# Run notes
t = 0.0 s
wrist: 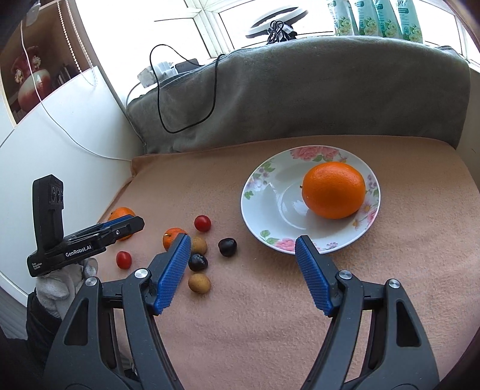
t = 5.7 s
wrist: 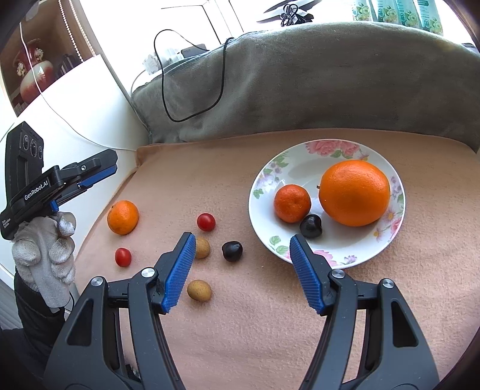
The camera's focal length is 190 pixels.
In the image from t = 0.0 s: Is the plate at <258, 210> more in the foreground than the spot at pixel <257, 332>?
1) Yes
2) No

2)

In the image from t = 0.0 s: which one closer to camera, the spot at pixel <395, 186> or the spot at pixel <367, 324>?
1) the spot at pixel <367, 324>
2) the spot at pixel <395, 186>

1)

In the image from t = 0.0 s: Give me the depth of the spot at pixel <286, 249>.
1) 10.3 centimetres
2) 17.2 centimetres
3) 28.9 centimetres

2)

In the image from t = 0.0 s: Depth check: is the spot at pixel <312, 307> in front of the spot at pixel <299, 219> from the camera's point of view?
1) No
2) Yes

2)

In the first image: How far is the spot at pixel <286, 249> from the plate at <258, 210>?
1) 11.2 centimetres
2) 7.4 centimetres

2)

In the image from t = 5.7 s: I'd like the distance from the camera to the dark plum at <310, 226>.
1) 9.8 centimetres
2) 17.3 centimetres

2)

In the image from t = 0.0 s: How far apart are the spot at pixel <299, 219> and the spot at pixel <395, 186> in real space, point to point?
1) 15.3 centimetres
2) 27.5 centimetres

1)

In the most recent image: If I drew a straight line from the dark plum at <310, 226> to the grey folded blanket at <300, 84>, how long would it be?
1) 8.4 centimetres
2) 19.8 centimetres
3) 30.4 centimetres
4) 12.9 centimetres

2)

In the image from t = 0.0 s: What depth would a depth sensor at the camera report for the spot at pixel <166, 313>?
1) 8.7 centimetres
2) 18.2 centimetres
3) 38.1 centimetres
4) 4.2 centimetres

2)

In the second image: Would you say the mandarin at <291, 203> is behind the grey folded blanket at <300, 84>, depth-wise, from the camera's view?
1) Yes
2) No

2)

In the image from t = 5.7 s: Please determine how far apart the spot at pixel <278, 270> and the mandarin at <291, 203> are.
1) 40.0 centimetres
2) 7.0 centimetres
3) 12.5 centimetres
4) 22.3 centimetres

2)

